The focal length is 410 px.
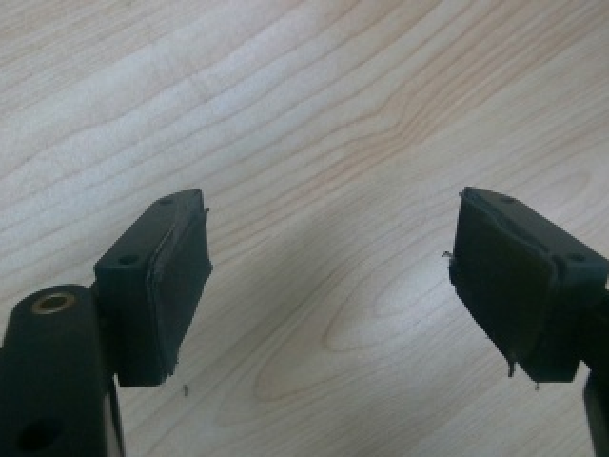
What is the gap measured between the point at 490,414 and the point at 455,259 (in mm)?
77

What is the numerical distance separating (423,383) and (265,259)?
0.073 meters

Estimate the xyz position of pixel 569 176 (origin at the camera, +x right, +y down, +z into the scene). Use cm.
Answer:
(10.7, -2.1, 16.6)

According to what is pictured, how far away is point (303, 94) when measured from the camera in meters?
0.160

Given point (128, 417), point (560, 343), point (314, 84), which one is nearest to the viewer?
point (560, 343)

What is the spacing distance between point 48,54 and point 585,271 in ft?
0.592

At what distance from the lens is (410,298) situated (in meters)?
0.154

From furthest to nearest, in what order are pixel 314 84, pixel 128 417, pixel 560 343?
pixel 314 84, pixel 128 417, pixel 560 343

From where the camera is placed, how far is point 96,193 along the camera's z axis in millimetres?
148

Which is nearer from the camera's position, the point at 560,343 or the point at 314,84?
the point at 560,343

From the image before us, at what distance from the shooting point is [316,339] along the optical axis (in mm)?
149

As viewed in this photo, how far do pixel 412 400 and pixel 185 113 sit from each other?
0.442 feet

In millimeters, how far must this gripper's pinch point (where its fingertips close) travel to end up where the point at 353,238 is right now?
50

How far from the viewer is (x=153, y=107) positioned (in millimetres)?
154

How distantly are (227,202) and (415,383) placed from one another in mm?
95

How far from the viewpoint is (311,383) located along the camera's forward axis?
14.7 centimetres

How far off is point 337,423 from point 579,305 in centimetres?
9.8

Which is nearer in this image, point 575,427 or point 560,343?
point 560,343

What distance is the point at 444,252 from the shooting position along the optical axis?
0.516 feet

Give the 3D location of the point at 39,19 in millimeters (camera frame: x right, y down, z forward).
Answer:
(-100, -78, 154)

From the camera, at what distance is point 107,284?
74mm

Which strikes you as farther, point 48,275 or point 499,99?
point 499,99

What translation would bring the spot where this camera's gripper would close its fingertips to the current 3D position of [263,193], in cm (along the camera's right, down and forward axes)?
(-2.0, -0.8, 4.6)

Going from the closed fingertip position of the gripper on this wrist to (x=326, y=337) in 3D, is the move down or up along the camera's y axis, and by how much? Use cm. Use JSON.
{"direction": "down", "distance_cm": 4.4}

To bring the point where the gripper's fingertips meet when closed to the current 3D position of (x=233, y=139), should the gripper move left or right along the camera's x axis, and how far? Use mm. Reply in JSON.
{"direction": "left", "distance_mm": 32}

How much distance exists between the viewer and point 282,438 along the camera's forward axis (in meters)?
0.144

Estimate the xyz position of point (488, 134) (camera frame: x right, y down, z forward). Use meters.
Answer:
(0.073, -0.038, 0.165)
